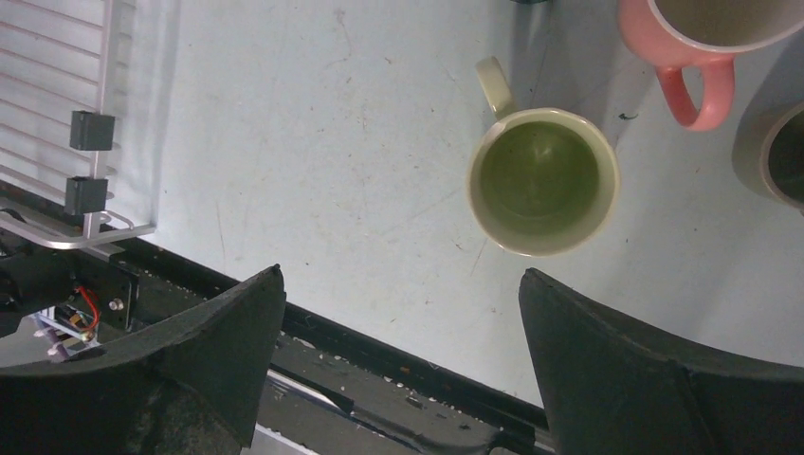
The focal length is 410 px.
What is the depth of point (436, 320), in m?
0.370
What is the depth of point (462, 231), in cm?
34.7
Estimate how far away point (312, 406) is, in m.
0.420
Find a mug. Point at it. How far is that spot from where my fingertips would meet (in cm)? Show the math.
Where the fingertips would meet: at (401, 274), depth ≈ 14.9 cm
Mug: at (542, 179), depth ≈ 31.6 cm
Forward = object depth - fingertip depth = 31.6 - 14.9 = 16.7 cm
Right of the fingertips ≈ 10.8 cm
Down from the fingertips ≈ -5.4 cm
Total distance = √(forward² + right² + down²) = √(16.7² + 10.8² + (-5.4)²) = 20.6 cm
